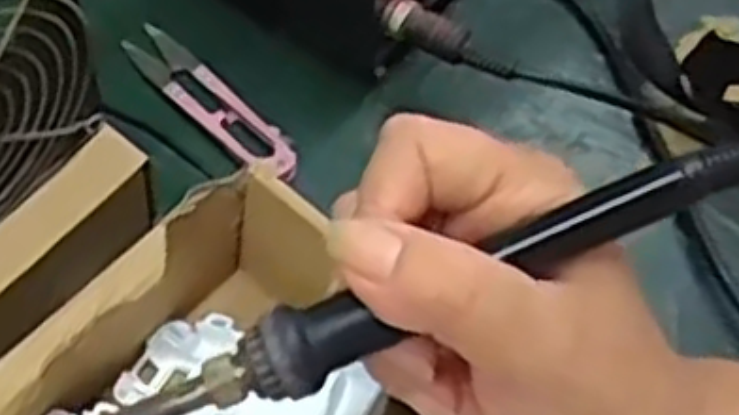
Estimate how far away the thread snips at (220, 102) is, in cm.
51.1
